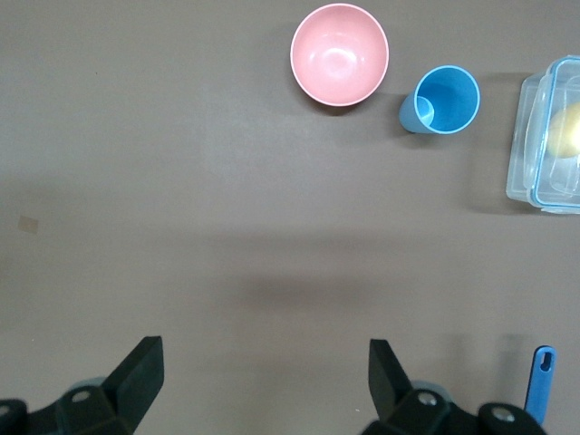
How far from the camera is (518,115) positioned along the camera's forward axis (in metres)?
0.535

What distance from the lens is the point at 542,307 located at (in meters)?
0.577

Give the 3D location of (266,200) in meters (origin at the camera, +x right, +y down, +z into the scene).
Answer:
(-0.040, -0.029, 0.551)

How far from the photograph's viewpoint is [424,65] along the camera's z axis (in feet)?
1.736

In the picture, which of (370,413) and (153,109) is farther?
(370,413)

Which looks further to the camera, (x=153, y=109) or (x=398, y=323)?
(x=398, y=323)

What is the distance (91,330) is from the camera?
0.573 metres

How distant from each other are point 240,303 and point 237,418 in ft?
0.675

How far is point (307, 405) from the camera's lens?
1.948 feet

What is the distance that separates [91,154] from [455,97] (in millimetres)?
539

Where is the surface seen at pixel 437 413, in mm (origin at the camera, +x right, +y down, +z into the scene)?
(41, 55, 98)

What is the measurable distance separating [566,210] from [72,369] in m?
0.810

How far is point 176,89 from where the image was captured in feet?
1.735

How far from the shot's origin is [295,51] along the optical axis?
0.486m

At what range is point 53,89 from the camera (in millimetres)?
526

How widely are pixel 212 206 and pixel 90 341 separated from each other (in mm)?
307

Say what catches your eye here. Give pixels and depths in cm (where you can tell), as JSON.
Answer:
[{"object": "pink bowl", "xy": [339, 52], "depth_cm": 51.1}, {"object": "clear container", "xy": [544, 135]}, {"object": "blue cup", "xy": [444, 100], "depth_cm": 49.9}]

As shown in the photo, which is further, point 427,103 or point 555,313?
point 555,313
